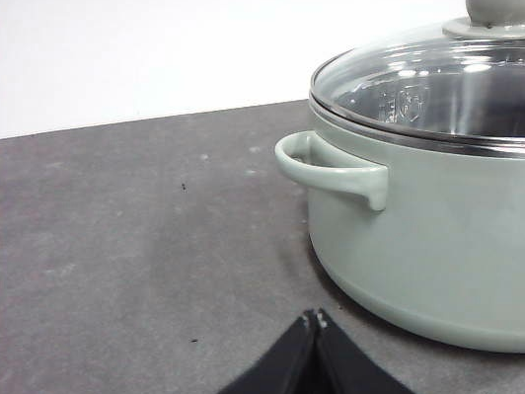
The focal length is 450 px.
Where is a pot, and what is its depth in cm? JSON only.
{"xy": [459, 159], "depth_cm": 20.2}
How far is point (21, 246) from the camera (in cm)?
41.4
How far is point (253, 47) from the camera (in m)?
0.739
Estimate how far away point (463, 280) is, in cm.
23.0
